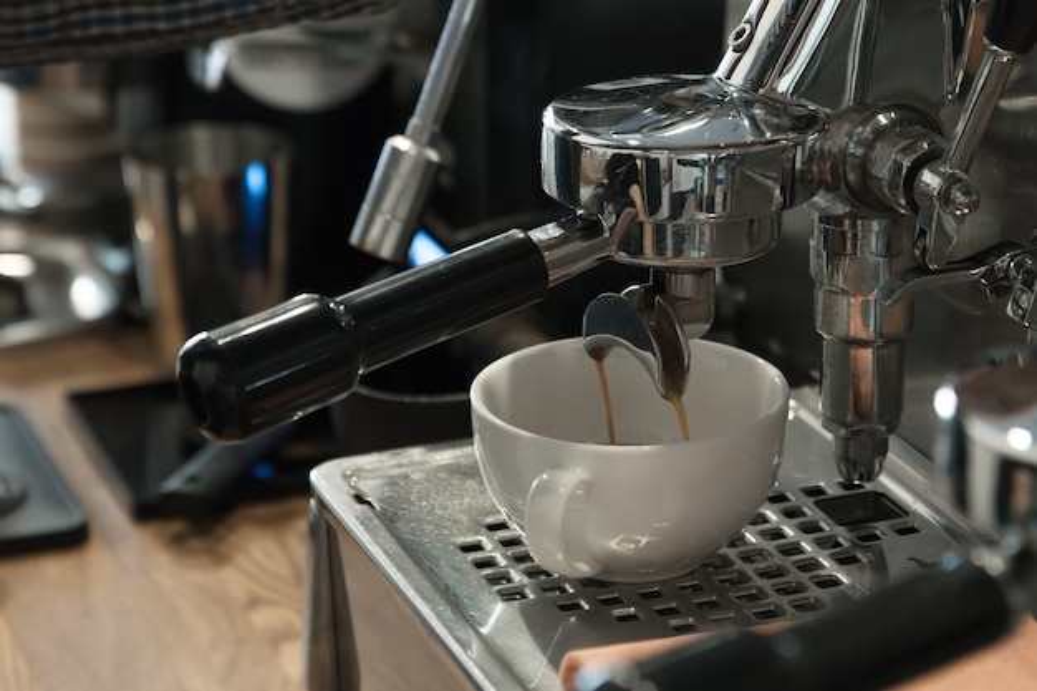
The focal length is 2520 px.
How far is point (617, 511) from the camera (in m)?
0.790
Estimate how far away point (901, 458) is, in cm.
91.4
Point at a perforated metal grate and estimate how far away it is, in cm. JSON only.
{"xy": [729, 579], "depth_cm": 82.6}
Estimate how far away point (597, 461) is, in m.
0.785
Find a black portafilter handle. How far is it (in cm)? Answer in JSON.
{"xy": [347, 337], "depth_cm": 72.7}
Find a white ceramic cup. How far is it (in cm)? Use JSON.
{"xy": [633, 474], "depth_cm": 78.5}
